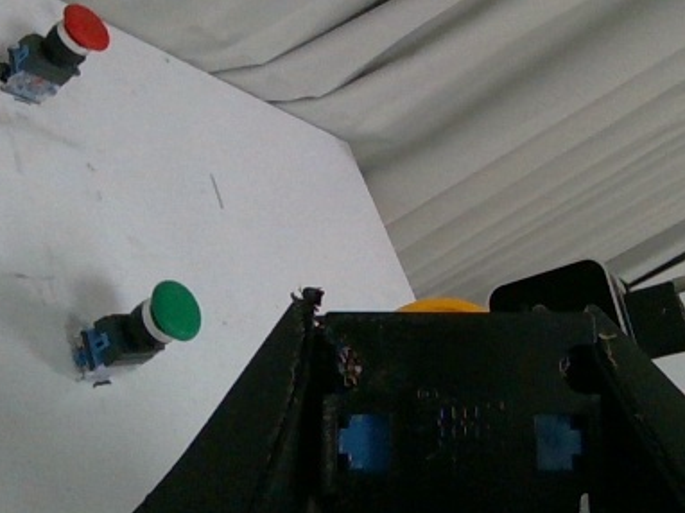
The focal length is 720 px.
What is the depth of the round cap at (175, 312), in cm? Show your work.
Physical span ≈ 3.3 cm
Opposite edges: (175, 282), (175, 338)
Span in the image = 338 − 282 = 56 px
Distance = focal length × physical span ÷ span in the image = 720 × 3.3 ÷ 56 = 42.4 cm
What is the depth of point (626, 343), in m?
0.089
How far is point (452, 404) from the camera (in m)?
0.082
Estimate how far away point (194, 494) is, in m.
0.065
